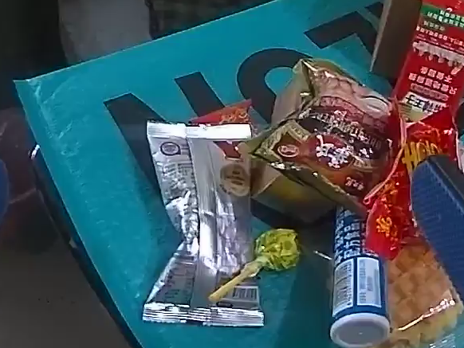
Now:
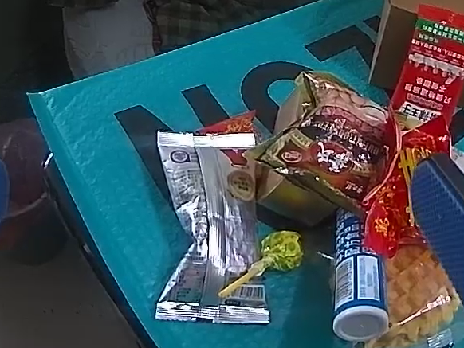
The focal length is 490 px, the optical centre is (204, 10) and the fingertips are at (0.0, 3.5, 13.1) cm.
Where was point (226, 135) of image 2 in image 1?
[220, 126]
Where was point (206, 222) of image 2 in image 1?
[197, 219]
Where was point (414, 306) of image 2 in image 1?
[417, 310]
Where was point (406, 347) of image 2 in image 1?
out of view
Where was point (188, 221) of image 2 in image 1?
[178, 218]
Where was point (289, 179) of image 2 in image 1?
[286, 174]
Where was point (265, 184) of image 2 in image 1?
[261, 178]
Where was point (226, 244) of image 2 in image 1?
[218, 242]
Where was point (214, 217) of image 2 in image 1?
[205, 213]
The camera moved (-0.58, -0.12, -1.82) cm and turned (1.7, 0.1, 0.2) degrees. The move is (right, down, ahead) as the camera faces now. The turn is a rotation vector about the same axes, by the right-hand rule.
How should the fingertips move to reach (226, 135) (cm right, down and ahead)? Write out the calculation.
In image 1: (220, 126)
Lens distortion: small
Corrected for the turn = (220, 126) rotated by (-1.7, -0.1, -0.2) degrees = (220, 141)
Parallax in x = 220 - 226 = -6 px, too small to triangulate
Estimated depth: about 32.8 cm
Right of the camera: about 1.5 cm
Down from the camera: about 8.6 cm
From the fingertips = (right, down, depth) - fingertips = (1.5, 8.6, 32.8) - (0.0, 3.5, 13.1) = (1.5, 5.1, 19.7) cm
If I closed now, would that point be between the fingertips? no
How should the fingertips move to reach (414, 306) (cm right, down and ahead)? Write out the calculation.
In image 1: (417, 310)
Lens distortion: large, but it mostly cancels out here
Corrected for the turn = (417, 310) rotated by (-1.7, -0.1, -0.2) degrees = (421, 329)
Parallax in y = 329 - 306 = 23 px
Pixels from centre = 329 - 10 = 319 px
Depth = (focal length * move down - pixels from centre * move ahead) / parallax = (490 * (-0.12) - 319 * (-1.82)) / 23 = (-58.8 - (-580.58)) / 23 = 521.78 / 23 = 22.7 cm
Right of the camera: about 12.2 cm
Down from the camera: about 17.2 cm
From the fingertips = (right, down, depth) - fingertips = (12.2, 17.2, 22.7) - (0.0, 3.5, 13.1) = (12.2, 13.7, 9.6) cm
If I closed now, would that point be between the fingertips? no
